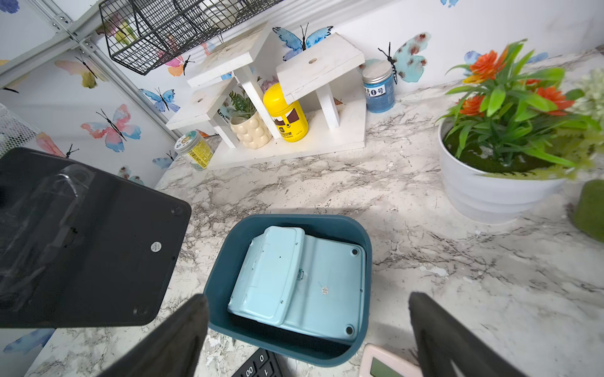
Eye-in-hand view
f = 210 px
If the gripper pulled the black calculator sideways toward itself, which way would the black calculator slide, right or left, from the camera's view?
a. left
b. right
b
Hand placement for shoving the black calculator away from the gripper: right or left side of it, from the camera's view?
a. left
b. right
b
